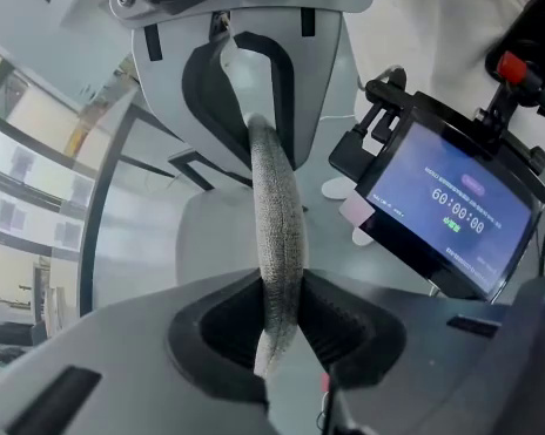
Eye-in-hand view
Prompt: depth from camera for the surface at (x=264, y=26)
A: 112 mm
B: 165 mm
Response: A

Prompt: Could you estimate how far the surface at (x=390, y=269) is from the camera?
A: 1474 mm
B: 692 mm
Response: B

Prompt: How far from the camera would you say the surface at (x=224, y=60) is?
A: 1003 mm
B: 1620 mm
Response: B

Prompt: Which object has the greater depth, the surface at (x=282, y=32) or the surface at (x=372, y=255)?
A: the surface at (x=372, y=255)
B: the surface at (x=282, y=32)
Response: A

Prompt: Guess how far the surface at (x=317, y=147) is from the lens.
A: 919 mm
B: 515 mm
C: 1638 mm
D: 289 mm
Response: A

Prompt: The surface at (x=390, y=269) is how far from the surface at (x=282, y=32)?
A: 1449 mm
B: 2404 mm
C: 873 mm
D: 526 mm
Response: C

